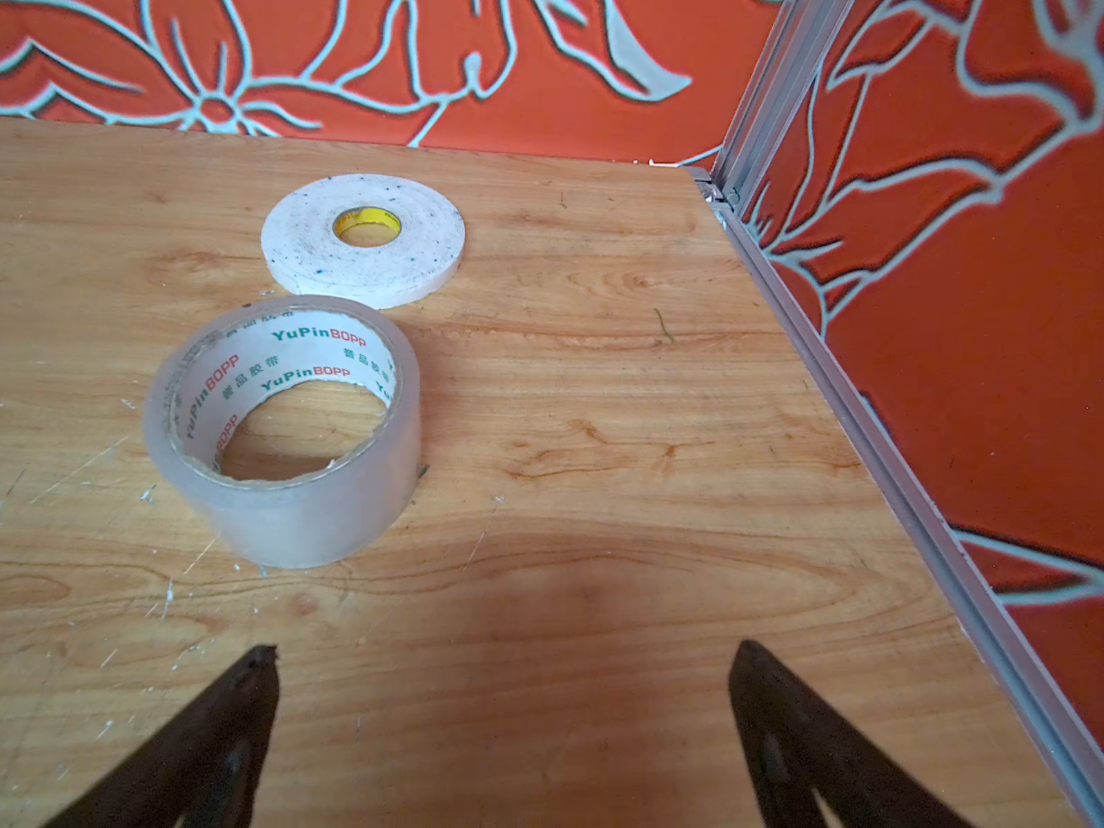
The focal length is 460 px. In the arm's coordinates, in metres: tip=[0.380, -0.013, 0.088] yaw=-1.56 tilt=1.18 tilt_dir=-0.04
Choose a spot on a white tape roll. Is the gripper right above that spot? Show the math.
White tape roll: pixel (301, 521)
Spot straight below the gripper: (482, 730)
Error right in the image ≈ -0.065 m
Error up in the image ≈ 0.050 m
Image right, in the arm's axes = (cos(yaw), sin(yaw)) = (cos(-1.56), sin(-1.56)) = (0.011, -1.000)
Image up, in the arm's axes = (-sin(yaw), cos(yaw)) = (1.000, 0.011)
Move = error right × image right + error up × image up = -0.065 × (0.011, -1.000) + 0.050 × (1.000, 0.011) = (0.049, 0.066) m
Target = tip + move = (0.380, -0.013) + (0.049, 0.066) = (0.429, 0.053) m
Distance to move = √(0.049² + 0.066²) = 0.082 m
Lined up (within 0.02 m)? 0.082 ≥ 0.02, so no
